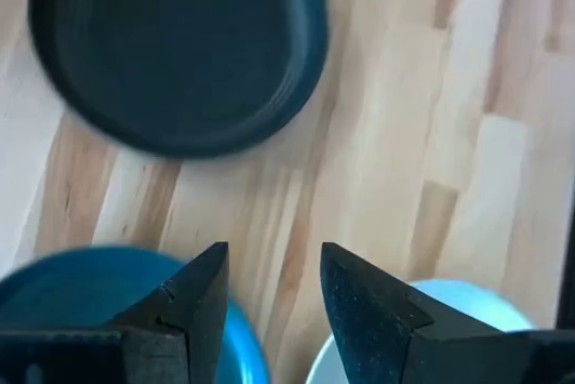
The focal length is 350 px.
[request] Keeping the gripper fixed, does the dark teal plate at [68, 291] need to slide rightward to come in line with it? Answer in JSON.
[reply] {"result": true}
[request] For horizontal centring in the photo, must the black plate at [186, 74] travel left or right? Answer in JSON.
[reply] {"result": "right"}
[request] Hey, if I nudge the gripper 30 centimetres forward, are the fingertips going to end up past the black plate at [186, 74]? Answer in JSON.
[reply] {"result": true}
